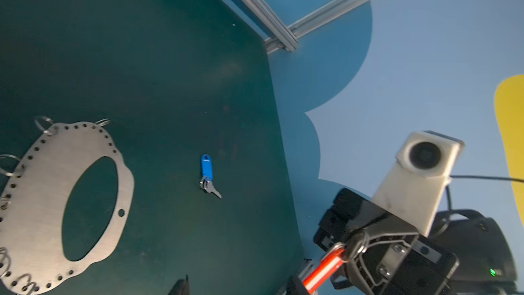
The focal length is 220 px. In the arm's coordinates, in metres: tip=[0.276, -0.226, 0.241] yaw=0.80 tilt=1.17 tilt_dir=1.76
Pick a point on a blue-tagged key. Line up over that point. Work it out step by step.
Blue-tagged key: pixel (207, 166)
Where the gripper would land: (46, 273)
Offset right in the picture ~ 0.200 m
Offset up in the picture ~ 0.158 m
Picture right, in the arm's axes = (cos(yaw), sin(yaw)) = (cos(0.80), sin(0.80)) = (0.697, 0.717)
Picture up, in the arm's axes = (-sin(yaw), cos(yaw)) = (-0.717, 0.697)
Move = offset right * picture right + offset up * picture up = 0.200 * (0.697, 0.717) + 0.158 * (-0.717, 0.697) = (0.026, 0.254) m
Target = tip + move = (0.276, -0.226) + (0.026, 0.254) = (0.302, 0.028) m
Distance to move = sqrt(0.026**2 + 0.254**2) = 0.255 m
Already lined up (within 0.02 m)? 0.255 >= 0.02, so no
